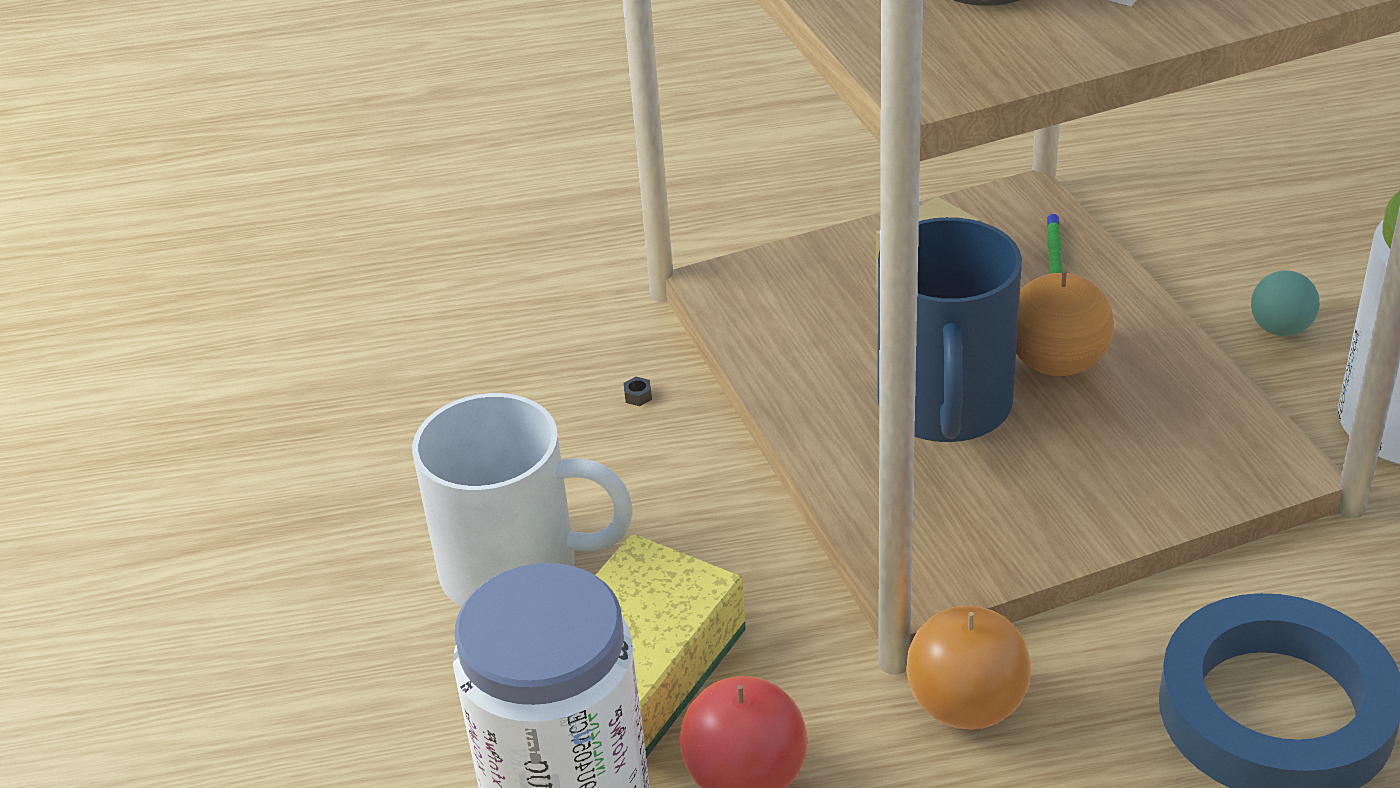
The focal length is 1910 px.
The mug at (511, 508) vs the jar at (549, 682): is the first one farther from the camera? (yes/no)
yes
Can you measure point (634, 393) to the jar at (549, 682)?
The distance of point (634, 393) from the jar at (549, 682) is about 0.374 m.
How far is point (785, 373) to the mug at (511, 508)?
The vector from point (785, 373) to the mug at (511, 508) has a length of 0.228 m.
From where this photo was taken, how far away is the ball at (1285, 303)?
The depth of the ball at (1285, 303) is 1.135 m.
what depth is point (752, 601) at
From the look of it, point (752, 601) is 1.019 m from the camera.
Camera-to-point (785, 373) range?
The range from the camera to point (785, 373) is 1.135 m.
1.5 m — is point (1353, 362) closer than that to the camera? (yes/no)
yes
